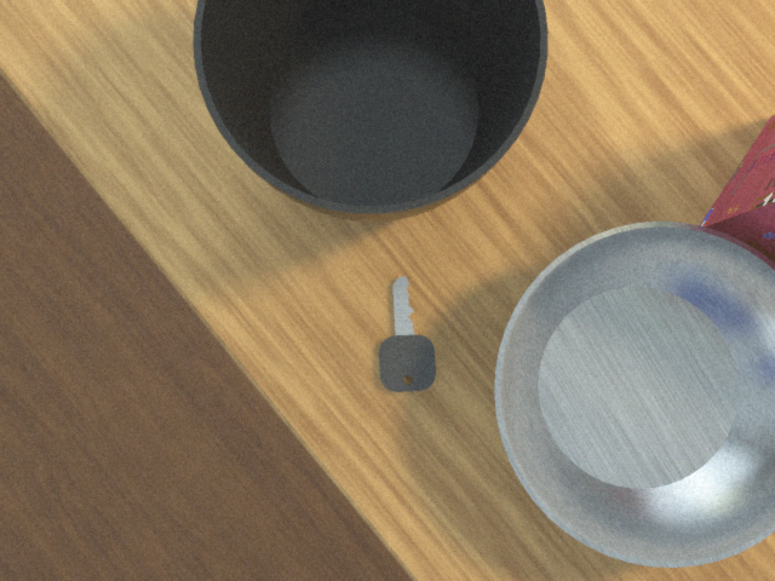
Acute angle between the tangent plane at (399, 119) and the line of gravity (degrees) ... 90
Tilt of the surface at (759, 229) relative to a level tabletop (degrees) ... 90
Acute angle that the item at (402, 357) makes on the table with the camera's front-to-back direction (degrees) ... 6
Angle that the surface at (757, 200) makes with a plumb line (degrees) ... 0
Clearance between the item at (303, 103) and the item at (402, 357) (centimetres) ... 2.4
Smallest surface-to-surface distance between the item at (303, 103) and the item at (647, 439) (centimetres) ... 4.0
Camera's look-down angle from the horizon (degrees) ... 86
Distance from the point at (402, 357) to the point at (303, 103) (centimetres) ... 11.1
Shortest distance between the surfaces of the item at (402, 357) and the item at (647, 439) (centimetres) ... 3.1
